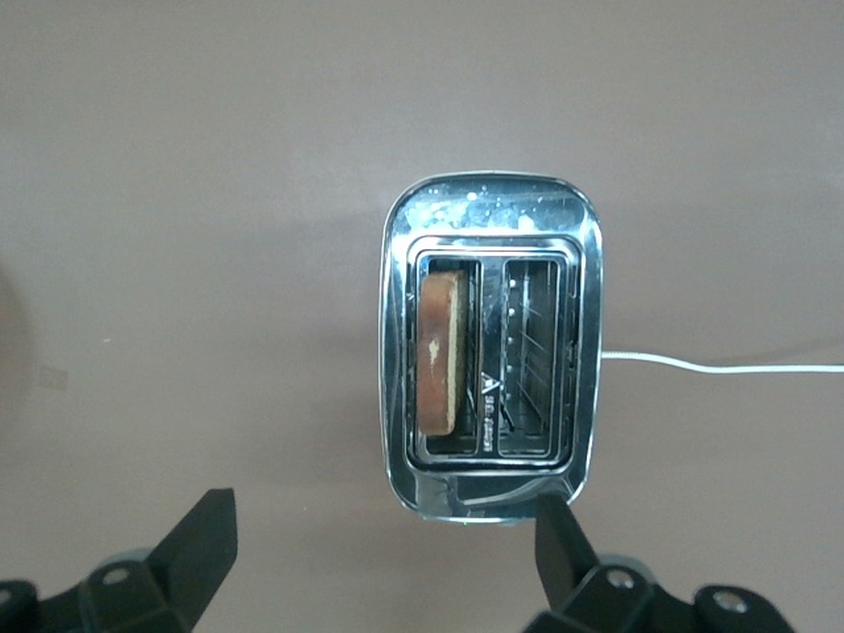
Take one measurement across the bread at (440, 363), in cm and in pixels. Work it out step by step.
Real size: about 10.4 cm
Opposite edges: (438, 436), (443, 272)
Size in pixels = sqrt((443 - 438)^2 + (436 - 272)^2) = 164 px
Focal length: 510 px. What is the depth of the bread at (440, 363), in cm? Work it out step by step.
Distance from the camera = focal length * real size / size in pixels = 510 * 10.4 / 164 = 32.3 cm
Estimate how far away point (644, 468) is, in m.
0.55
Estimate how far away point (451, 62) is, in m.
0.50
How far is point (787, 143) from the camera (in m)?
0.51
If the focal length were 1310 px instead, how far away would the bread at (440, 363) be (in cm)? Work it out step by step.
Distance from the camera = focal length * real size / size in pixels = 1310 * 10.4 / 164 = 83.1 cm
